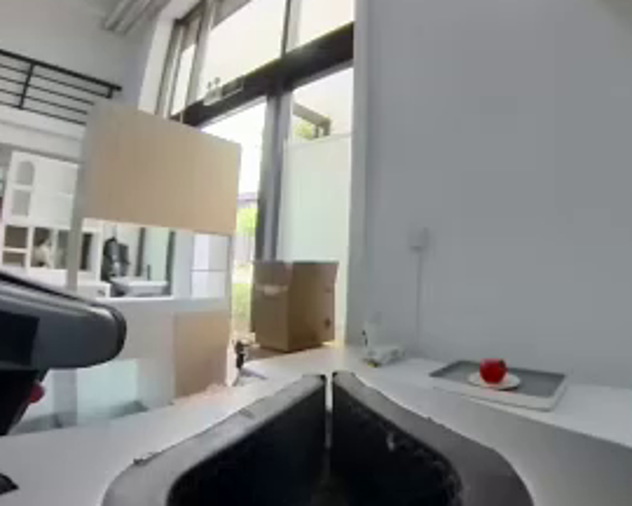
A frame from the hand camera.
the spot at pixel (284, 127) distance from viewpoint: 2.661 metres
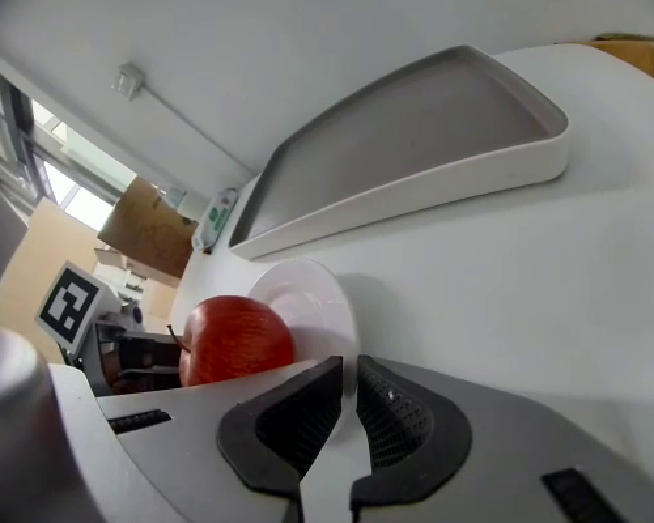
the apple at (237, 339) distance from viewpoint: 0.121 metres
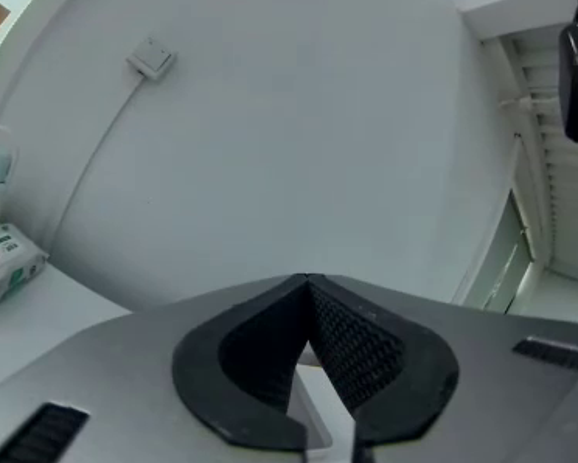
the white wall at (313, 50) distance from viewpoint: 0.522 metres
